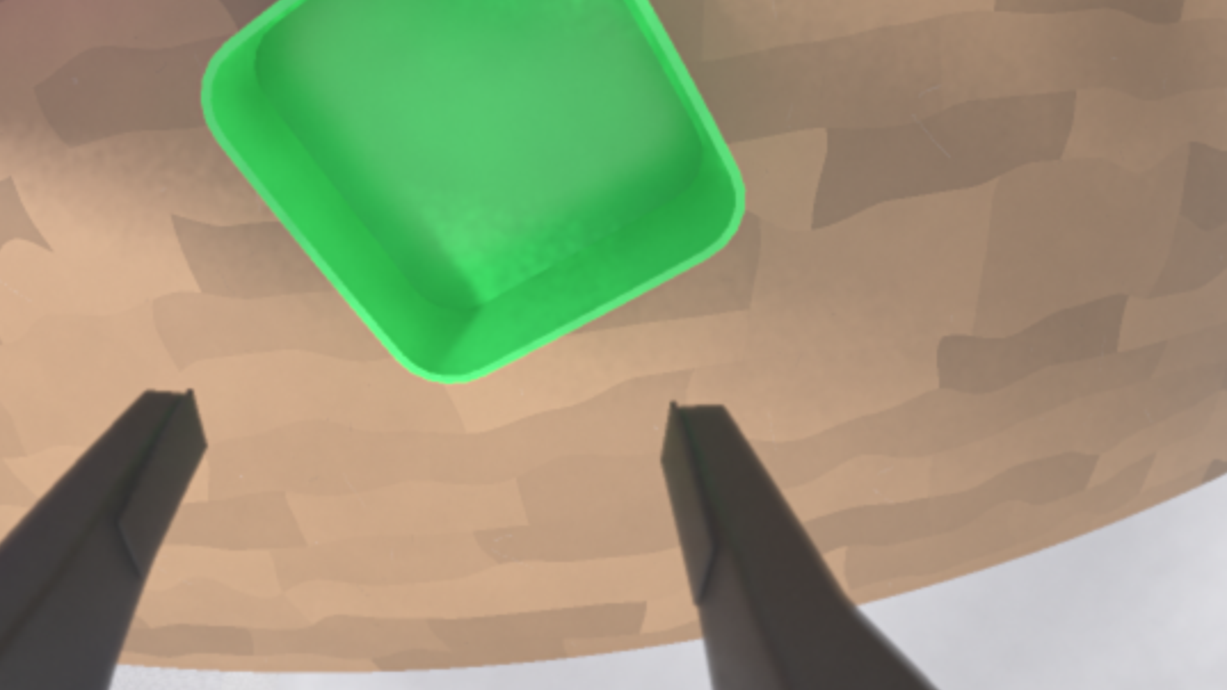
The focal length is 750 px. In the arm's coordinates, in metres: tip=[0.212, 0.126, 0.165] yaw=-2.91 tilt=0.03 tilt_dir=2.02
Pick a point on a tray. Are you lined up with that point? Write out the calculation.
Tray: at (478, 124)
Going straight down, the gripper lands at: (472, 101)
Offset right in the picture ≈ 0.002 m
Offset up in the picture ≈ -0.008 m
Picture right, in the arm's axes = (cos(yaw), sin(yaw)) = (cos(-2.91), sin(-2.91)) = (-0.973, -0.230)
Picture up, in the arm's axes = (-sin(yaw), cos(yaw)) = (0.230, -0.973)
Move = offset right * picture right + offset up * picture up = 0.002 * (-0.973, -0.230) + (-0.008) * (0.230, -0.973) = (-0.004, 0.007) m
Goal = tip + move = (0.212, 0.126) + (-0.004, 0.007) = (0.208, 0.133) m
Length of the move = sqrt((-0.004)^2 + 0.007^2) = 0.008 m
Lined up (within 0.02 m)? 0.008 < 0.02, so yes
